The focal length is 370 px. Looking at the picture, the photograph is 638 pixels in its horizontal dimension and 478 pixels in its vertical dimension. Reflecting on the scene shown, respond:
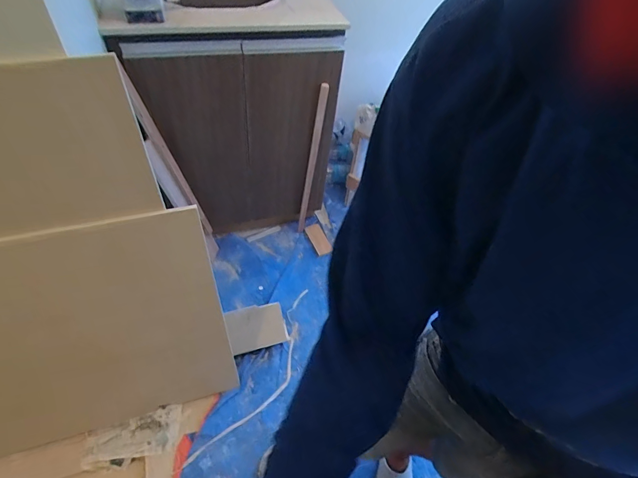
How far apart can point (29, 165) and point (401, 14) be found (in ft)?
4.32

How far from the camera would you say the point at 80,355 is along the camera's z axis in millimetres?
978

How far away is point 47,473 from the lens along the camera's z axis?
1103 mm

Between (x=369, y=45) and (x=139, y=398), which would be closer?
(x=139, y=398)

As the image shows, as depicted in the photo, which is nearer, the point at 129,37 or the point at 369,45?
the point at 129,37

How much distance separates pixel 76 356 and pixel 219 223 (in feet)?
2.81

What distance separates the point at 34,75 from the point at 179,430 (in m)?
1.04

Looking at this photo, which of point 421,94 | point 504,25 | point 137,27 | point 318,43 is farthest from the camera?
point 318,43

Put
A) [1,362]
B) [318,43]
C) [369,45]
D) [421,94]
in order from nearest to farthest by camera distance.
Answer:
[421,94] < [1,362] < [318,43] < [369,45]

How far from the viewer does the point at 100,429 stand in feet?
3.69

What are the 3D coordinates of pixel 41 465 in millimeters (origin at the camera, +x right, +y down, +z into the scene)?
(-834, 682, 1106)

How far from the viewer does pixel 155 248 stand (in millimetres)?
905

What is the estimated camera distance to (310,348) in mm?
1293

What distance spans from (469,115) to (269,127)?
1.36 metres

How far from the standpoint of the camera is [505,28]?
18.6cm

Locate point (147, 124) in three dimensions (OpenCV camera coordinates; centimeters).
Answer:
(-48.9, -32.7, 105.2)

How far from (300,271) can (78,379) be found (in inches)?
33.37

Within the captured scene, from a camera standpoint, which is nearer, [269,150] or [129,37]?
[129,37]

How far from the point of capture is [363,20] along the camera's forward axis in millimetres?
1264

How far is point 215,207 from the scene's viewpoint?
5.586 ft

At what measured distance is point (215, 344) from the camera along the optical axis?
1145 millimetres

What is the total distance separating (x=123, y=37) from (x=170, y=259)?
0.66 m

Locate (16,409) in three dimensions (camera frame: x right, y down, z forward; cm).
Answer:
(-80.0, 45.0, 97.4)
